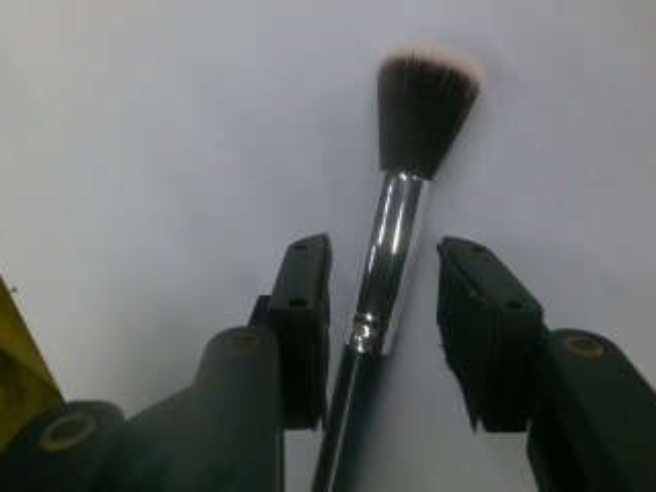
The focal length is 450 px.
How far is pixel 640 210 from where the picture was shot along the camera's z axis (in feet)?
0.357

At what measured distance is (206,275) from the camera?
0.143m

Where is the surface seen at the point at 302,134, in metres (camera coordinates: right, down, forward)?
(-0.007, -0.033, 0.132)

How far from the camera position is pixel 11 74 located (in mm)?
159

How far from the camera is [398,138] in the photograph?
11.4 cm

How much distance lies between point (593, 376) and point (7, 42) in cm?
20.0

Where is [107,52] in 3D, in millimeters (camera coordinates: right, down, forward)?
(-73, -64, 149)

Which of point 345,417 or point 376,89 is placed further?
point 376,89

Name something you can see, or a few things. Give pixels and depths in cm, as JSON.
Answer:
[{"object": "makeup brush", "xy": [394, 255], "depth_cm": 11.7}]

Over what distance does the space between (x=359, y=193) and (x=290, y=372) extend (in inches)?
2.58

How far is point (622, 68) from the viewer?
109mm

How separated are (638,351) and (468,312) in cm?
6.4

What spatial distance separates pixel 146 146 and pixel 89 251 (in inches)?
1.63

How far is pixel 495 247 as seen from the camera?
0.119 meters

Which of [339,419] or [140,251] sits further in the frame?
[140,251]

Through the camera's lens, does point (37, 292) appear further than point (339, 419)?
Yes

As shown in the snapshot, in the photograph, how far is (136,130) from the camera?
147mm

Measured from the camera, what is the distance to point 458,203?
121 mm
